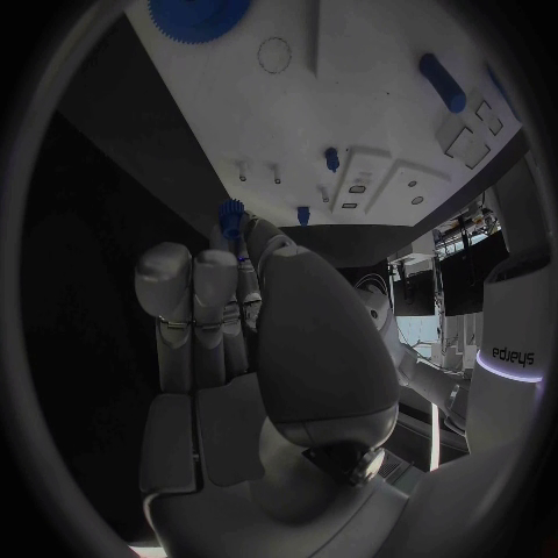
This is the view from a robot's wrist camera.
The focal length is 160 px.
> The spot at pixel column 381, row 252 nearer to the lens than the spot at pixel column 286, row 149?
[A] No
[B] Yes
[A] No
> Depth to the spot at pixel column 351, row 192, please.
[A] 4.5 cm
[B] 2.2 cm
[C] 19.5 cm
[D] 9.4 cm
[C] 19.5 cm
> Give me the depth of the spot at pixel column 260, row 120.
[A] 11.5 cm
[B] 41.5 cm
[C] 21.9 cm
[A] 11.5 cm
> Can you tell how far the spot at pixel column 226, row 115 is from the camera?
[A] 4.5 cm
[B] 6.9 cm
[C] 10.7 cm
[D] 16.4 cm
[C] 10.7 cm
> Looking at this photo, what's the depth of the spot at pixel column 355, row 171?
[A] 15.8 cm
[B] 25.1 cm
[A] 15.8 cm
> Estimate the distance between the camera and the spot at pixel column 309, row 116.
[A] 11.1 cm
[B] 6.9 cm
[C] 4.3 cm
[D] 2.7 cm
[A] 11.1 cm
